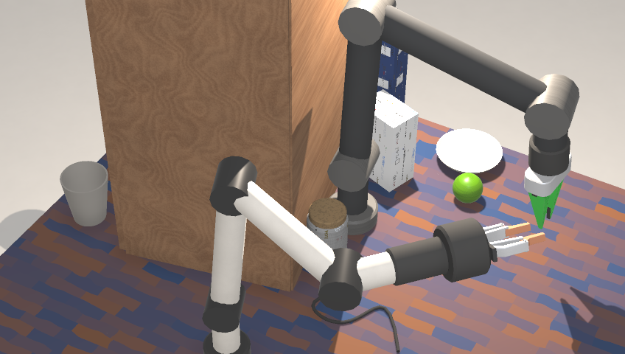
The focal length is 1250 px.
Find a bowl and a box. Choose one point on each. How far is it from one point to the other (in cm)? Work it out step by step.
Bowl: at (469, 150), depth ~ 245.0 cm
Box: at (393, 141), depth ~ 228.3 cm
Difference across the image ~ 15.8 cm
Depth difference = 245.0 - 228.3 = 16.7 cm
Distance = sqrt(difference across the image**2 + depth difference**2) = sqrt(15.8**2 + 16.7**2) = 23.0 cm
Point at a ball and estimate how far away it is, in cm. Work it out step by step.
Location: (467, 187)
Edges: (457, 177), (478, 198)
Size in pixels = sqrt((478 - 457)**2 + (198 - 177)**2) = 30 px
Real size ~ 5.4 cm
Depth = focal length * real size / size in pixels = 1250 * 5.4 / 30 = 225.0 cm
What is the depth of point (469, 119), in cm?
357.6
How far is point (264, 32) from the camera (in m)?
1.818
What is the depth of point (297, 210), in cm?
208.6
